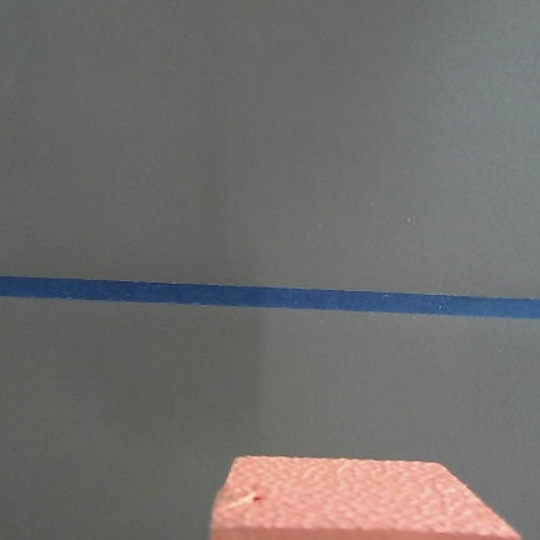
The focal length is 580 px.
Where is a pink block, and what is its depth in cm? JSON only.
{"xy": [305, 528], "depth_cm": 9.9}
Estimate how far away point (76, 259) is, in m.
0.289
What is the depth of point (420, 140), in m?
0.302
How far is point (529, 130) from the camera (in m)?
0.305
